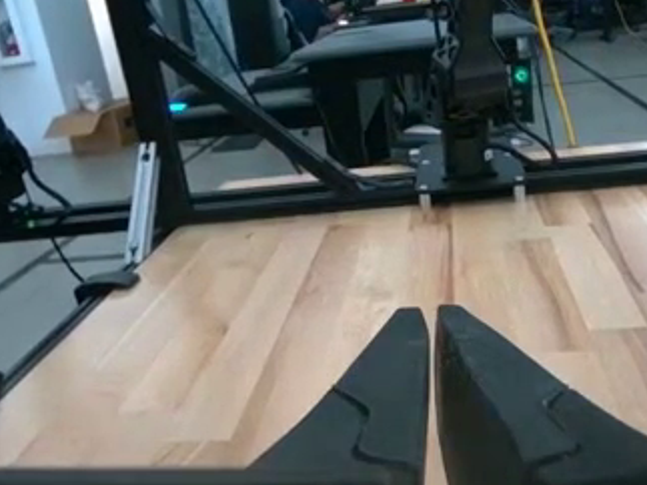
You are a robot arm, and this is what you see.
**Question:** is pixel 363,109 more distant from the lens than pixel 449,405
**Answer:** Yes.

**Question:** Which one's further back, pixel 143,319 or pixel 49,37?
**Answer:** pixel 49,37

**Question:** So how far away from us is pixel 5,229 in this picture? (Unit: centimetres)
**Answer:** 86.6

